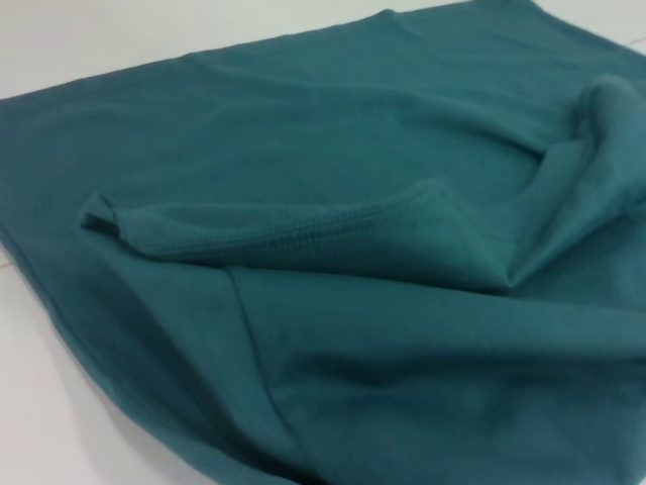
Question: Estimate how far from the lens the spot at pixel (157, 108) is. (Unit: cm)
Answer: Its depth is about 41.7 centimeters.

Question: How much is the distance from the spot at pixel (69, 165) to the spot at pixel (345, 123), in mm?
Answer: My estimate is 177 millimeters.

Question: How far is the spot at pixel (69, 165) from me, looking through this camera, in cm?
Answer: 36.2 centimeters from the camera.

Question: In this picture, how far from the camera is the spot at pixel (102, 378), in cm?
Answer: About 25.2 centimeters from the camera.

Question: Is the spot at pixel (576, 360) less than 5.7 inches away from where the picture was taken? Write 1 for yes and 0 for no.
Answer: 0

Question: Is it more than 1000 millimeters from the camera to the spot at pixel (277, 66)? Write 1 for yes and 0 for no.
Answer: 0

